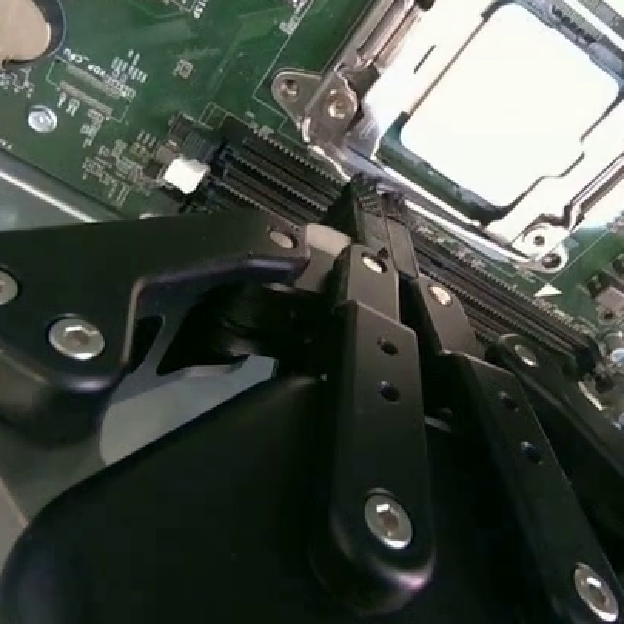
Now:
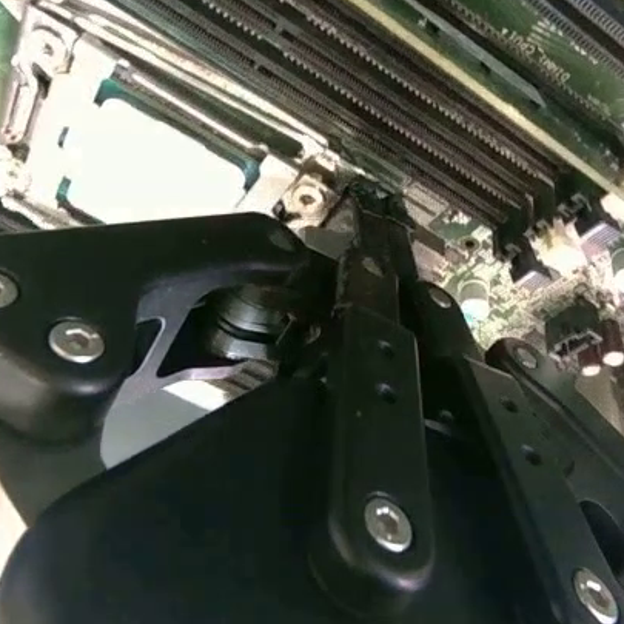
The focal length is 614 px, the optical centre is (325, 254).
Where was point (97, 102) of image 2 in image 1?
[485, 13]
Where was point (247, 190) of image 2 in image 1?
[615, 105]
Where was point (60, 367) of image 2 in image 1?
on the gripper
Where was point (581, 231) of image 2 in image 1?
out of view
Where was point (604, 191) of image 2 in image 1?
out of view
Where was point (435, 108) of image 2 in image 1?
out of view
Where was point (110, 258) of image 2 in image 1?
on the gripper
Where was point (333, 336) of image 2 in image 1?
on the gripper
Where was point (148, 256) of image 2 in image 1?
on the gripper
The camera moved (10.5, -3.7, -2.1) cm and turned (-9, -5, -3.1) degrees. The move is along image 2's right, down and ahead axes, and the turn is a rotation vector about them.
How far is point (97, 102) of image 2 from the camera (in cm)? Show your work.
Same point in image 1: (485, 13)
Lens distortion: small
Corrected for the turn = (485, 13) rotated by (9, 5, 3.1) degrees = (576, -104)
Parallax in x = 576 - 97 = 479 px
Pixels from centre = 576 - 325 = 251 px
Depth = (focal length * move right - pixels from centre * move ahead) / parallax = (614 * 10.5 - 251 * (-2.1)) / 479 = (6447 - (-527.1)) / 479 = 6974.1 / 479 = 14.6 cm
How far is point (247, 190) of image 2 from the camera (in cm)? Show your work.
Same point in image 1: (615, 105)
Lens distortion: small
Corrected for the turn = (615, 105) rotated by (9, 5, 3.1) degrees = (713, 7)
Parallax in x = 713 - 247 = 466 px
Pixels from centre = 713 - 325 = 388 px
Depth = (focal length * move right - pixels from centre * move ahead) / parallax = (614 * 10.5 - 388 * (-2.1)) / 466 = (6447 - (-814.8)) / 466 = 7261.8 / 466 = 15.6 cm
